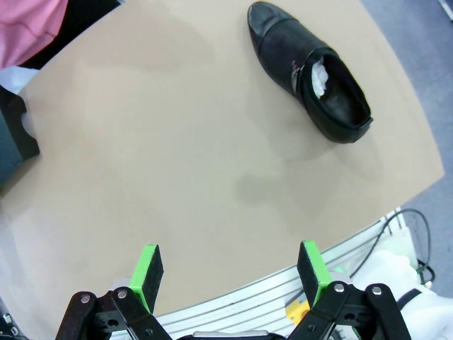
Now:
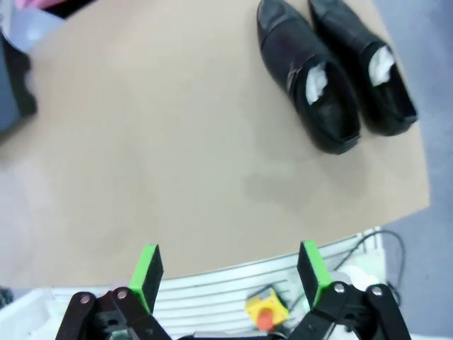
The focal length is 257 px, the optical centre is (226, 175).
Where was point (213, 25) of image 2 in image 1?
[206, 39]
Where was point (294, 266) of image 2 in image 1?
[325, 263]
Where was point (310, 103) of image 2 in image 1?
[318, 97]
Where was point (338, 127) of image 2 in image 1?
[348, 116]
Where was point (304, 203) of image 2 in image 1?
[327, 197]
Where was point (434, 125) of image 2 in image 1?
[428, 100]
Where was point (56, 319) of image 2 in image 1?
out of view
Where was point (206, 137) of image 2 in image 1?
[220, 149]
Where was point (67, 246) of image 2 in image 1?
[93, 284]
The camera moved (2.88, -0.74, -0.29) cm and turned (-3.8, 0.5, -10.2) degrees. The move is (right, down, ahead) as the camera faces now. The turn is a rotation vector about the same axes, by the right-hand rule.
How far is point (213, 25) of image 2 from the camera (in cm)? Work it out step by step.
Match in image 1: (206, 39)
Lens distortion: too large to triangulate
Depth ≈ 39.0 cm
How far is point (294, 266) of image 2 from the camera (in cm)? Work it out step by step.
Match in image 1: (325, 263)
Lens distortion: too large to triangulate
Depth ≈ 55.0 cm
